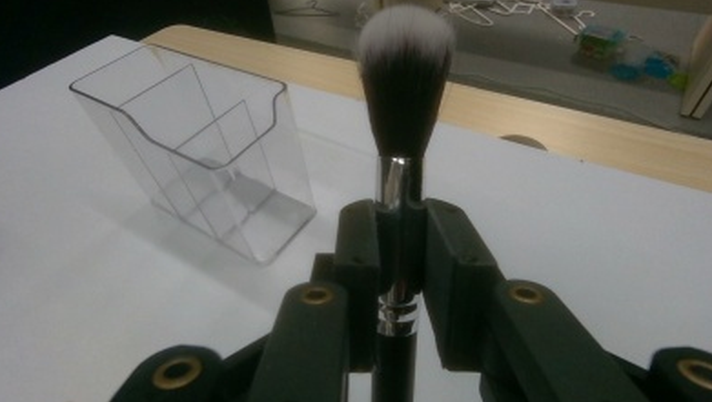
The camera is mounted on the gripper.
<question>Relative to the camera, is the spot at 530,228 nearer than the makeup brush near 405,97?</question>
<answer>no</answer>
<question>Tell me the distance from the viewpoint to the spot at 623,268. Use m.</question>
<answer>The camera is 0.232 m from the spot at 623,268.</answer>
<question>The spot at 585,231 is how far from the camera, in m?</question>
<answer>0.253 m, roughly.</answer>
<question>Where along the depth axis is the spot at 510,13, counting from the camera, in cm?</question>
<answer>Its depth is about 205.2 cm.</answer>
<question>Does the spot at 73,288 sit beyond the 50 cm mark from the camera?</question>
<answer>no</answer>
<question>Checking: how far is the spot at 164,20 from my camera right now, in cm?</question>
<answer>116.3 cm, roughly.</answer>
